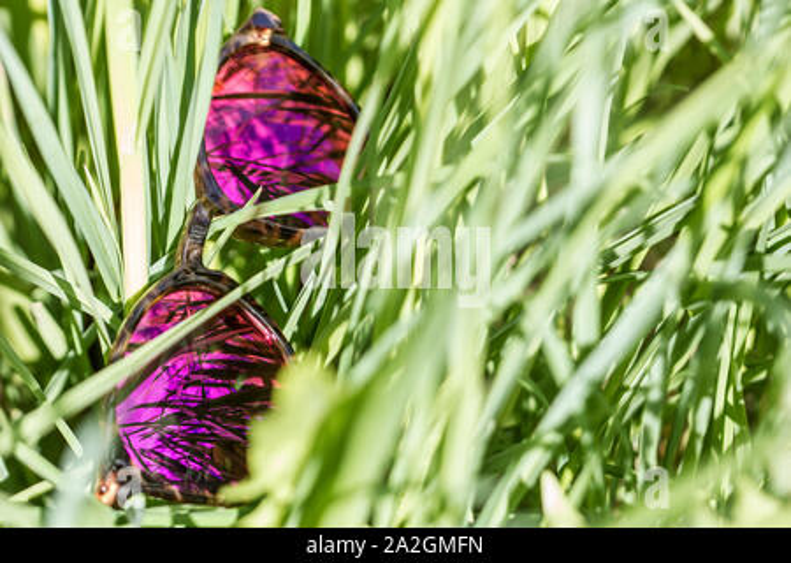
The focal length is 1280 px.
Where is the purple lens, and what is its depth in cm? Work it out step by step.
Position in the image: (197, 394)
Opposite edges: (167, 486), (217, 296)
Size in the image = √((217 - 167)² + (486 - 296)²) = 196 px
Real size ≈ 5.4 cm
Distance from the camera = focal length · real size / size in the image = 1280 · 5.4 / 196 = 35.3 cm
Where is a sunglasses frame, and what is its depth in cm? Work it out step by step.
Position in the image: (195, 266)
Opposite edges: (118, 505), (280, 23)
Size in the image = √((280 - 118)² + (505 - 23)²) = 508 px
Real size ≈ 13.8 cm
Distance from the camera = focal length · real size / size in the image = 1280 · 13.8 / 508 = 34.8 cm
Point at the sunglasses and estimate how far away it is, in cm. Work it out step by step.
Position in the image: (236, 343)
Opposite edges: (159, 495), (292, 44)
Size in the image = √((292 - 159)² + (495 - 44)²) = 470 px
Real size ≈ 13.2 cm
Distance from the camera = focal length · real size / size in the image = 1280 · 13.2 / 470 = 35.9 cm
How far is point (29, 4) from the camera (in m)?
0.37
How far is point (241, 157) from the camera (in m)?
0.39
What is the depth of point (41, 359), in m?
0.38
